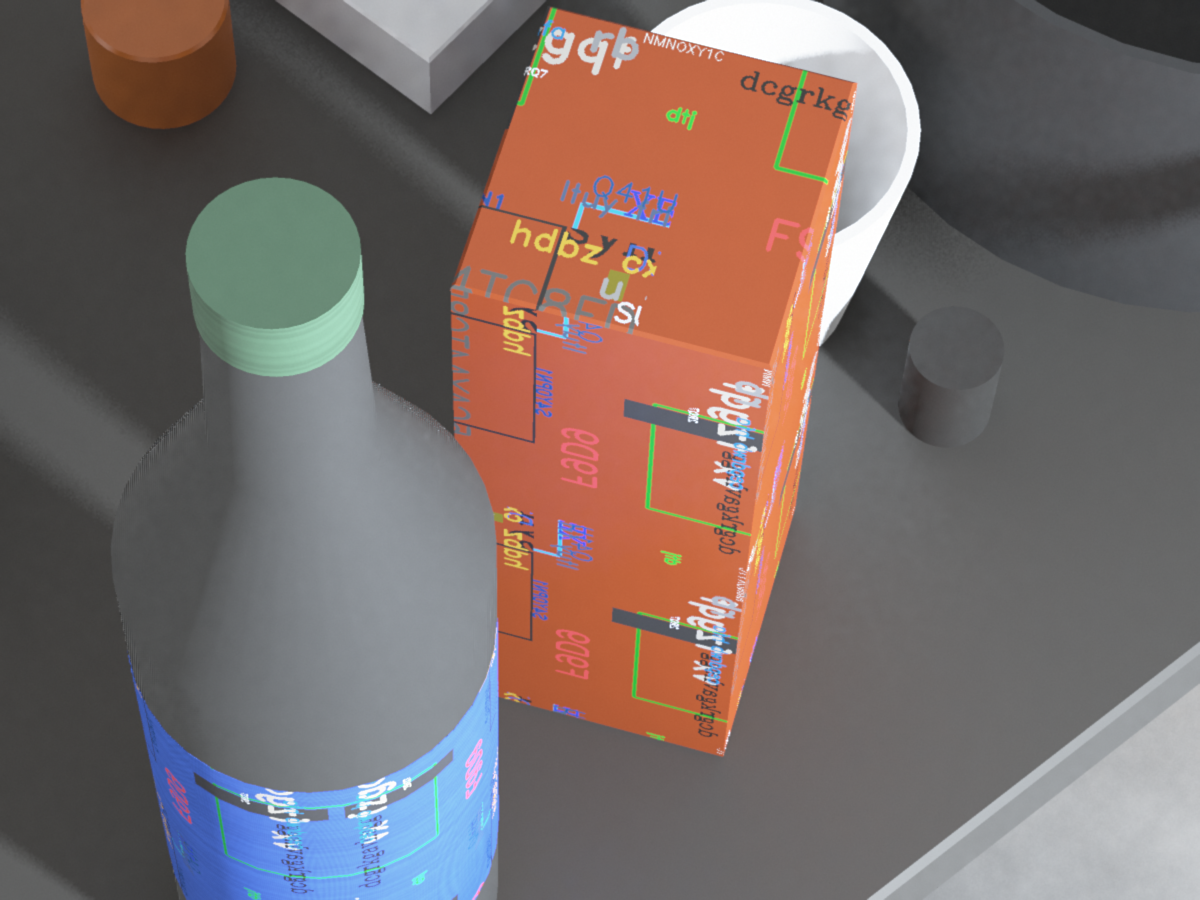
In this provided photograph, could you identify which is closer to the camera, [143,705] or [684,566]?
[143,705]

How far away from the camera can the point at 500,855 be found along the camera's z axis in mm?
947

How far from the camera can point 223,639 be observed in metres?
0.751

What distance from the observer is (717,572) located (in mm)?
870

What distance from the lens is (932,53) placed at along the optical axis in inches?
38.33

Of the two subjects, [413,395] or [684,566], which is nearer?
[684,566]

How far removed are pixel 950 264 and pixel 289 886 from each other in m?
0.281

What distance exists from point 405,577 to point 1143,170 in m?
0.286

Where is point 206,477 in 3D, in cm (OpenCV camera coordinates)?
(-7.3, 0.5, 73.2)

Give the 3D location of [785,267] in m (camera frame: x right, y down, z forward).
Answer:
(0.037, -0.037, 0.793)

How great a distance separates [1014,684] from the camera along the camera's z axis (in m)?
0.971

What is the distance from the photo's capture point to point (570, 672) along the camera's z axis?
0.940 metres

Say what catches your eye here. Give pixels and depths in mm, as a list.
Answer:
- cylinder (160,58): 1009 mm
- box (645,364): 796 mm

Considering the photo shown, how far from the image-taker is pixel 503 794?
37.58 inches

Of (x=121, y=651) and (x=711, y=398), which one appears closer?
(x=711, y=398)

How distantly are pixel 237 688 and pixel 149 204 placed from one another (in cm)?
29.6

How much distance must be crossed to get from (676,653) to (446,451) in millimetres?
159

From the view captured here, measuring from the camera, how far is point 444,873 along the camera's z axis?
2.831ft
